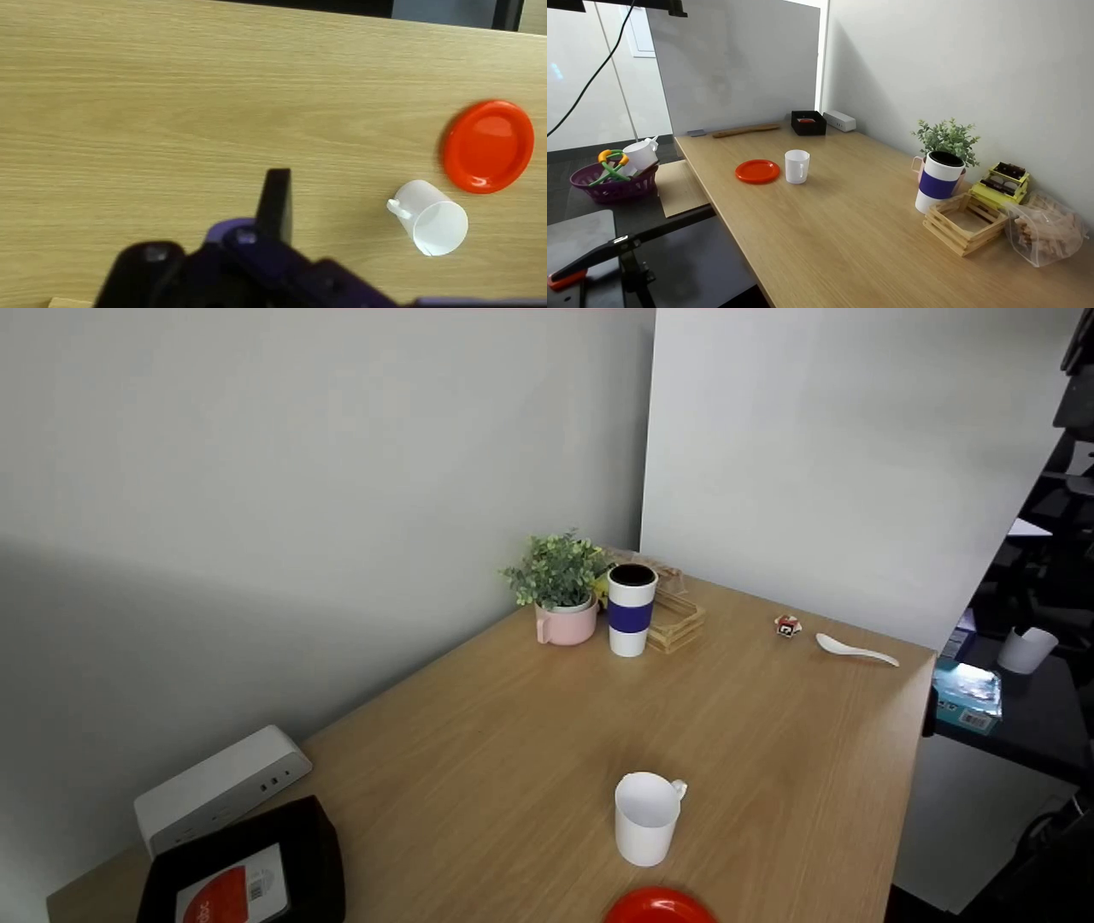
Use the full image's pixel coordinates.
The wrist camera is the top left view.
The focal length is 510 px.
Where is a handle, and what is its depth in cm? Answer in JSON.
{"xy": [398, 209], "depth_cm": 64.0}
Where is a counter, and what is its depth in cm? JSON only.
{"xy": [205, 95], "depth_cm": 60.6}
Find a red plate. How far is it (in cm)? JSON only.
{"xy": [491, 146], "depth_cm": 70.3}
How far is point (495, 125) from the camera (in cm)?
69.6
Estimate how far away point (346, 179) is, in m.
0.672
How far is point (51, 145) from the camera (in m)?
0.582
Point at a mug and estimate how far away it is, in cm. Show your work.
Position in the image: (430, 219)
Endpoints: (406, 182), (455, 248)
Size in pixels = sqrt((455 - 406)**2 + (248 - 182)**2) = 82 px
Real size ~ 10.6 cm
Distance from the camera = focal length * real size / size in pixels = 510 * 10.6 / 82 = 65.9 cm
